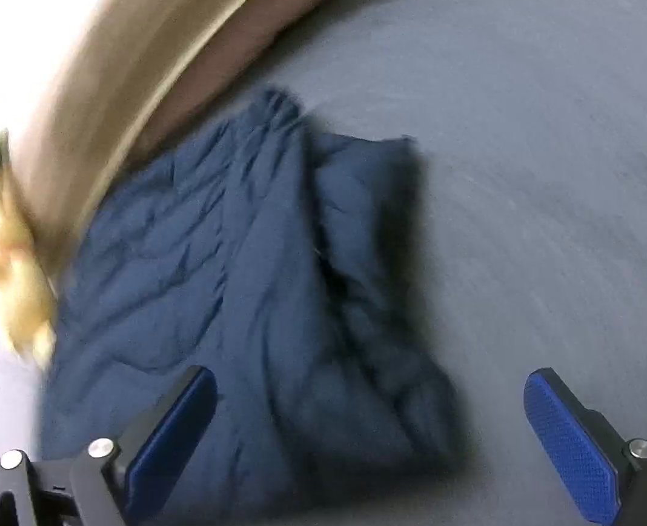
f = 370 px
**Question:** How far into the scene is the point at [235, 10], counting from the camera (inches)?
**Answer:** around 14.7 in

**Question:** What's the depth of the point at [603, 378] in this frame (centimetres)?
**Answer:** around 10.1 cm

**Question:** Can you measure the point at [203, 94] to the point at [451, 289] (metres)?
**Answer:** around 0.444 m

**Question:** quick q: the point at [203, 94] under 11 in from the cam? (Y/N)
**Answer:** N

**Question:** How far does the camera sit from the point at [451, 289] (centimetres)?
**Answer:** around 15.6 cm

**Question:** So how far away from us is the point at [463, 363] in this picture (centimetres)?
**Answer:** around 14.0 cm

